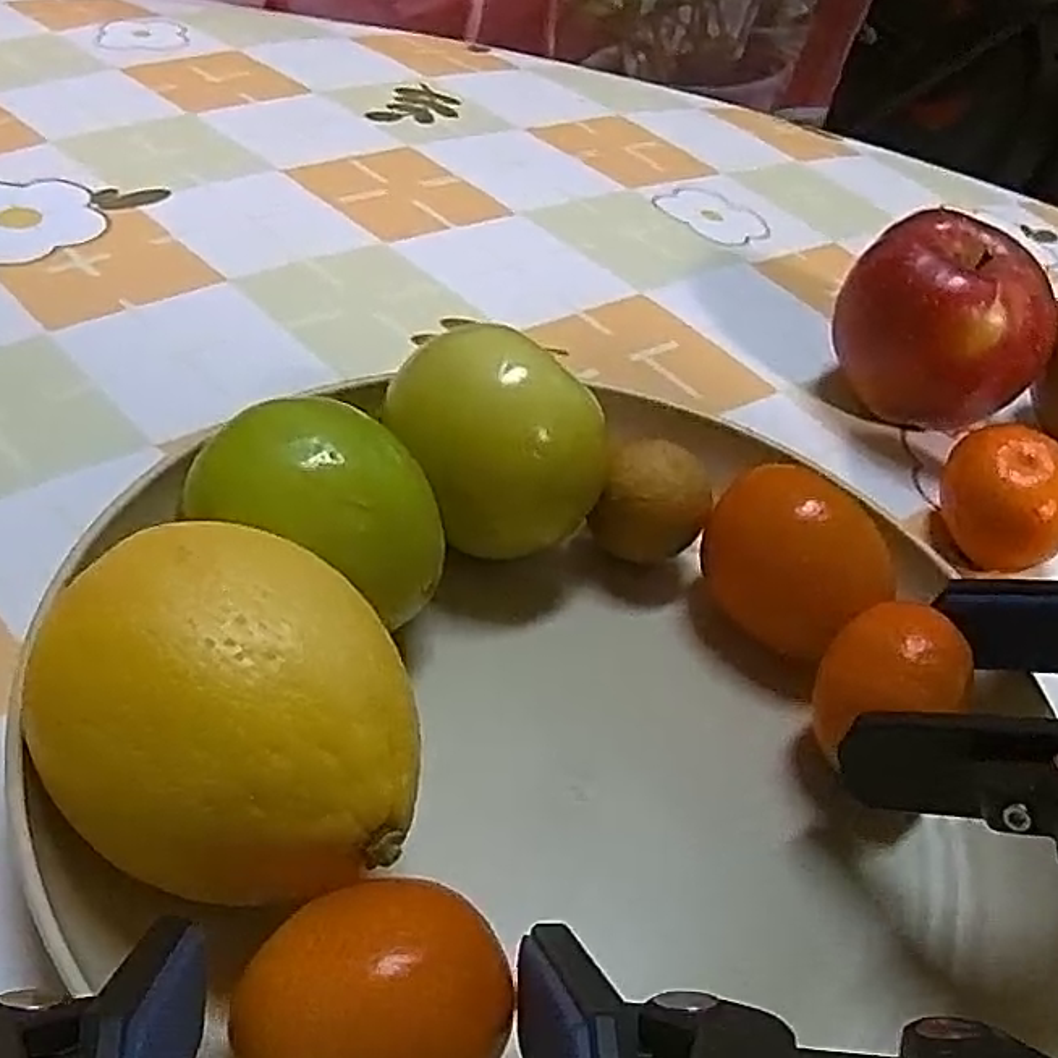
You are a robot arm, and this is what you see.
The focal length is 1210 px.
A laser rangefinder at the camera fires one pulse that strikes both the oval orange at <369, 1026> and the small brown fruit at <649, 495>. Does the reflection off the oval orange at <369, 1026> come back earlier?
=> Yes.
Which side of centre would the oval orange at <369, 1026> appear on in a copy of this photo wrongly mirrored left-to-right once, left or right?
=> Right.
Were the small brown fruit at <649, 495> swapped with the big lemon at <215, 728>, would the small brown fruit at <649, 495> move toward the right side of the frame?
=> No.
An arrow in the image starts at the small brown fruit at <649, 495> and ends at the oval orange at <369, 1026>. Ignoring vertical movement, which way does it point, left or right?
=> Left.
